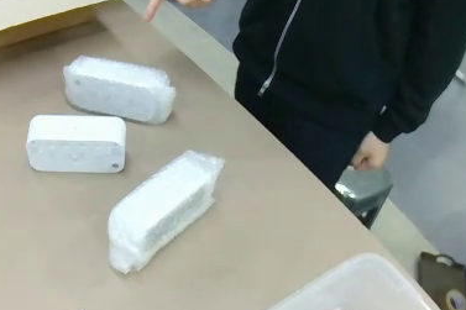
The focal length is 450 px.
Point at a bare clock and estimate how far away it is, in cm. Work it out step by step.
Location: (76, 141)
Edge pixels: (26, 144), (125, 144)
Span in the image = 125 − 26 = 99 px
True span ≈ 13.5 cm
Distance = focal length × true span / span in the image = 450 × 13.5 / 99 = 61.4 cm
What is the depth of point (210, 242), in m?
0.59
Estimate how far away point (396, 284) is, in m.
0.46
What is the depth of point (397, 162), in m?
2.11
